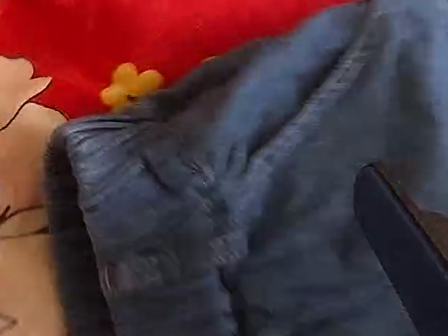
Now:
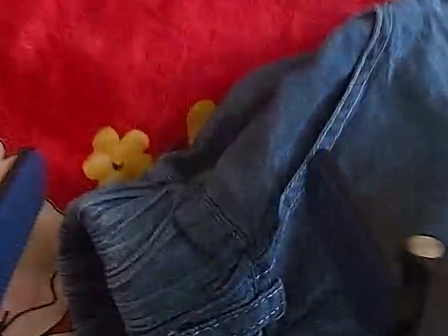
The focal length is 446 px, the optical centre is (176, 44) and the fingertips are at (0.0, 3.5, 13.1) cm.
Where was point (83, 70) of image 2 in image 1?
[114, 13]
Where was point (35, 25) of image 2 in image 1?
out of view
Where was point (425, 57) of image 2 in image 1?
[424, 52]
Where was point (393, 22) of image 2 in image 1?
[394, 14]
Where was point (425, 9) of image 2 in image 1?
[430, 8]
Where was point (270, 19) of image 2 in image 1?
out of view
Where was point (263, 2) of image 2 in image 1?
out of view
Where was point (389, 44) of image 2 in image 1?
[389, 33]
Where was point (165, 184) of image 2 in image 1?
[145, 120]
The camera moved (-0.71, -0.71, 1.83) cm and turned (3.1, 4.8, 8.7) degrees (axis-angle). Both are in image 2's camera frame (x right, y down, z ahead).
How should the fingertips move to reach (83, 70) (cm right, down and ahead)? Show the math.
Same point in image 1: (114, 13)
Lens distortion: small
Without the rotation = (114, 13) rotated by (-3.1, -4.8, -8.7) degrees = (73, 50)
Disparity in y = 50 - 70 = -20 px
Pixels from centre = 50 - 44 = 6 px
Depth = (focal length * move down - pixels from centre * move ahead) / disparity = (446 * (-0.71) - 6 * 1.83) / (-20) = (-316.66 - 10.98) / (-20) = -327.64 / (-20) = 16.4 cm
Right of the camera = (x - centre x) * depth / focal length = (83 - 176) * 16.4 / 446 = -3.4 cm
Down from the camera = (y - centre y) * depth / focal length = (70 - 44) * 16.4 / 446 = 1.0 cm
From the fingertips = (right, down, depth) - fingertips = (-3.4, 1.0, 16.4) - (0.0, 3.5, 13.1) = (-3.4, -2.5, 3.3) cm
Would closing now pinch that exact spot? no
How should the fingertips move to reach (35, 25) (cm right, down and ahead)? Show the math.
Same point in image 1: out of view, so can't triangulate
Estimated depth ~ 16.0 cm
Right of the camera = (x - centre x) * depth / focal length = (35 - 176) * 16.0 / 446 = -5.1 cm
Down from the camera = (y - centre y) * depth / focal length = (25 - 44) * 16.0 / 446 = -0.7 cm
From the fingertips = (right, down, depth) - fingertips = (-5.1, -0.7, 16.0) - (0.0, 3.5, 13.1) = (-5.1, -4.2, 2.9) cm
Would closing now pinch that exact spot? no
